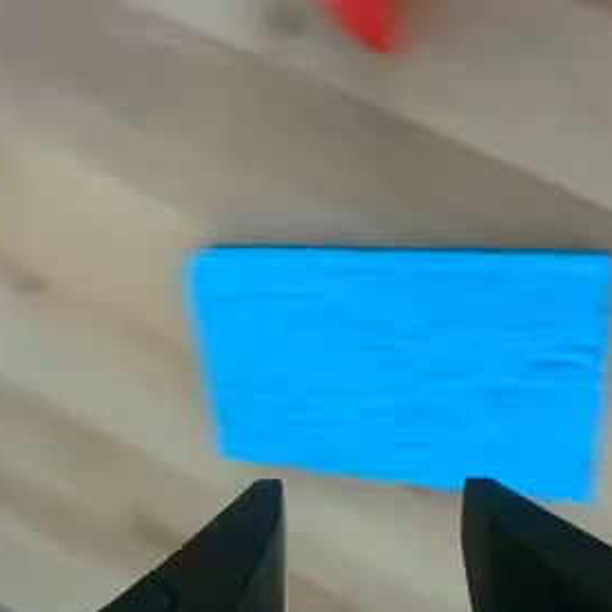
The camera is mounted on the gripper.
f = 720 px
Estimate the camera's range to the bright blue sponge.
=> 18.2 cm
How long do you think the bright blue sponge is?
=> 10.3 cm
